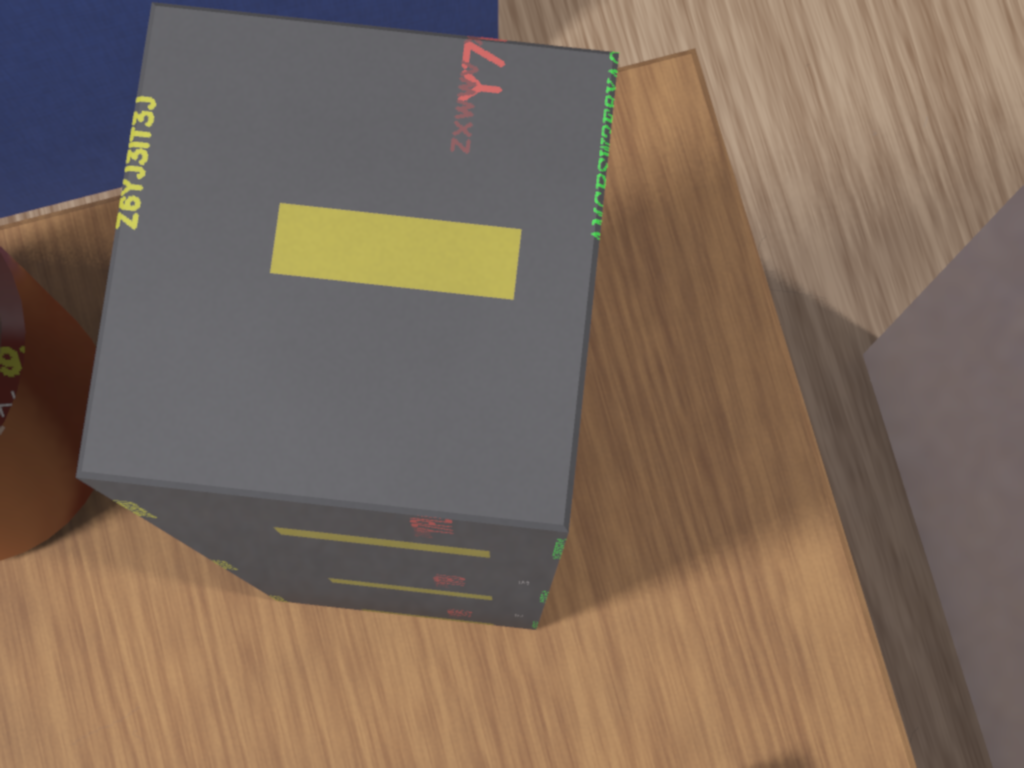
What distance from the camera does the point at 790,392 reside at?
0.458 meters

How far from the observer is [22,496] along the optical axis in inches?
15.77

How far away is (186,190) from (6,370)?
0.135 m

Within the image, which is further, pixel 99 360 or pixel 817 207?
pixel 817 207

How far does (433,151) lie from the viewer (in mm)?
243

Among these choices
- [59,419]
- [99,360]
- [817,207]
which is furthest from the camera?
[817,207]

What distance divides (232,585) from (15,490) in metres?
0.072

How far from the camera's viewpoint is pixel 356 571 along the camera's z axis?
0.332 metres

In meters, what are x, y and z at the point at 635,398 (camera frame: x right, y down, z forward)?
(0.031, 0.004, 0.458)

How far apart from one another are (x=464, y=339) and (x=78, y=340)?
209 mm

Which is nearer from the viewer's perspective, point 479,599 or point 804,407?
point 479,599

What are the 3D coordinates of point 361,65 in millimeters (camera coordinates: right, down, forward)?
(-21, -43, 245)

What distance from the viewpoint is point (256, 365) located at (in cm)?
23.7

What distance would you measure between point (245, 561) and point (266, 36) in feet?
0.405

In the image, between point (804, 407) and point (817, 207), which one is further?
point (817, 207)

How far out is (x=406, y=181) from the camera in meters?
0.242

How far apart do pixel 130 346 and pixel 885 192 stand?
3.205ft

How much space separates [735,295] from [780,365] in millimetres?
21

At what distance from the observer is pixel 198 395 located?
23.6 cm

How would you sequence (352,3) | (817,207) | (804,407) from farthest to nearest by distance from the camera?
(817,207) > (352,3) > (804,407)

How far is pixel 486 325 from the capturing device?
0.238 metres

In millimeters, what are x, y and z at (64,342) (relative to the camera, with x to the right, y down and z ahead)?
(-100, -9, 403)

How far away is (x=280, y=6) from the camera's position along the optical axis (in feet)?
3.146
